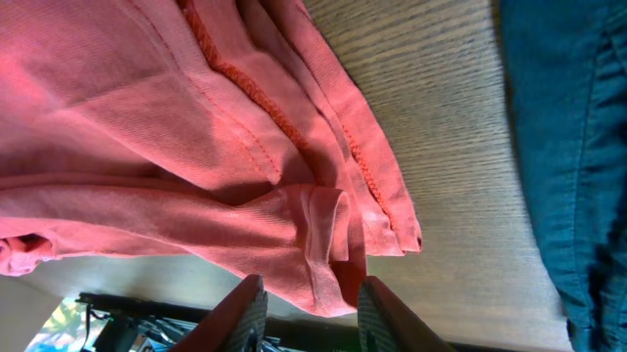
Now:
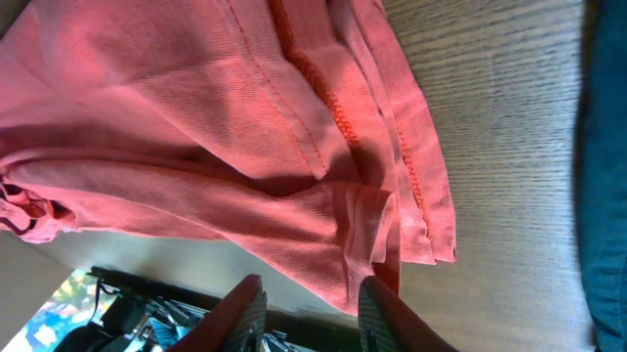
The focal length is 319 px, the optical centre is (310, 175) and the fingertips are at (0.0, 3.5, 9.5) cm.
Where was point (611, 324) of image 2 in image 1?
[574, 294]
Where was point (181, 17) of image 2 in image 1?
[107, 37]
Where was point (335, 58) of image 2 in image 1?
[262, 65]
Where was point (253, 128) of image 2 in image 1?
[200, 140]
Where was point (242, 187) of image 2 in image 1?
[199, 199]
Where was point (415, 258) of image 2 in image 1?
[384, 251]
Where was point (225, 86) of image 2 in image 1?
[165, 101]
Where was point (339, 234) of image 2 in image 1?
[299, 236]
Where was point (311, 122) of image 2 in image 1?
[255, 129]
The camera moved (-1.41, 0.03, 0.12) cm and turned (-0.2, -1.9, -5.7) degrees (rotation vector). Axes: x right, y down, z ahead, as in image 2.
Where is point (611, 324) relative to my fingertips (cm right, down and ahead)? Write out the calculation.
In image 1: (574, 294)
Lens distortion: small
Without the rotation = (574, 294) rotated by (0.2, 1.9, 5.7) degrees = (578, 323)
Disparity in x = 578 − 611 = -33 px
Pixels from centre = 578 − 310 = 268 px
Depth = (focal length × move right − pixels from centre × move ahead) / disparity = (319 × (-1.41) − 268 × 0.12) / (-33) = (-449.79 − 32.16) / (-33) = -481.95 / (-33) = 14.6 cm
Right of the camera = (x − centre x) × depth / focal length = (611 − 310) × 14.6 / 319 = 13.8 cm
Down from the camera = (y − centre y) × depth / focal length = (324 − 175) × 14.6 / 319 = 6.8 cm
From the fingertips = (right, down, depth) − fingertips = (13.8, 6.8, 14.6) − (0.0, 3.5, 9.5) = (13.8, 3.3, 5.1) cm
Would the fingertips close on that exact spot? no
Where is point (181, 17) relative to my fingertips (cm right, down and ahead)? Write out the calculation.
In image 1: (107, 37)
Lens distortion: small
Without the rotation = (107, 37) rotated by (0.2, 1.9, 5.7) degrees = (136, 20)
Disparity in x = 136 − 181 = -45 px
Pixels from centre = 136 − 310 = -174 px
Depth = (focal length × move right − pixels from centre × move ahead) / disparity = (319 × (-1.41) − (-174) × 0.12) / (-45) = (-449.79 − (-20.88)) / (-45) = -428.91 / (-45) = 9.5 cm
Right of the camera = (x − centre x) × depth / focal length = (181 − 310) × 9.5 / 319 = -3.8 cm
Down from the camera = (y − centre y) × depth / focal length = (17 − 175) × 9.5 / 319 = -4.7 cm
From the fingertips = (right, down, depth) − fingertips = (-3.8, -4.7, 9.5) − (0.0, 3.5, 9.5) = (-3.8, -8.2, 0.0) cm
Would the fingertips close on that exact spot? no
